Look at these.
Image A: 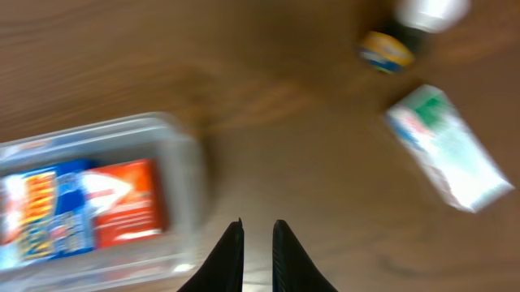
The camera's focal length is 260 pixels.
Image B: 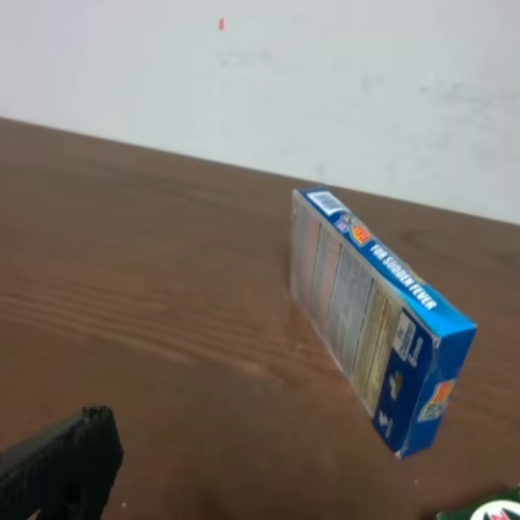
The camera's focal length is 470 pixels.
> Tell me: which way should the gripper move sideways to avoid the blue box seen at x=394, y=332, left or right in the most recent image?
left
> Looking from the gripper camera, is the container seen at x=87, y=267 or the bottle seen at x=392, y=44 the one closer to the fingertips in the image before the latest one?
bottle
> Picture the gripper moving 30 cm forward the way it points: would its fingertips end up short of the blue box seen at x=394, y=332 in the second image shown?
no
